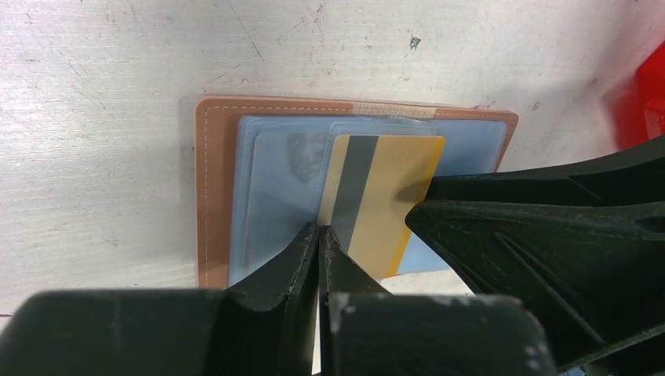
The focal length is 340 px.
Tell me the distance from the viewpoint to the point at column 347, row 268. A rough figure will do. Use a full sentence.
In camera coordinates, the point at column 347, row 268 has a depth of 9 cm.
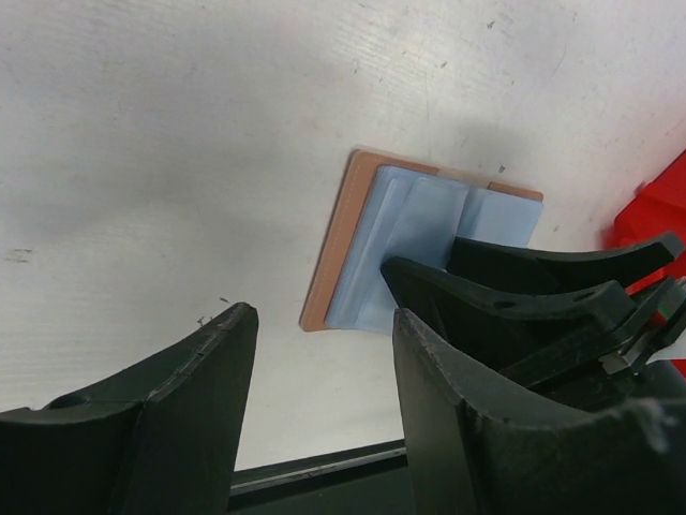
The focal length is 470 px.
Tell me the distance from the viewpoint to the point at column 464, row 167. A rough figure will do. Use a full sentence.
In camera coordinates, the point at column 464, row 167 has a depth of 27 cm.
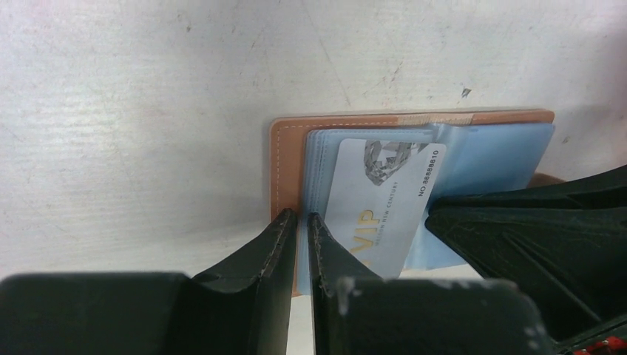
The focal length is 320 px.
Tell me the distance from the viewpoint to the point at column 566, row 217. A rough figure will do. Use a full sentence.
In camera coordinates, the point at column 566, row 217 has a depth of 14 cm.
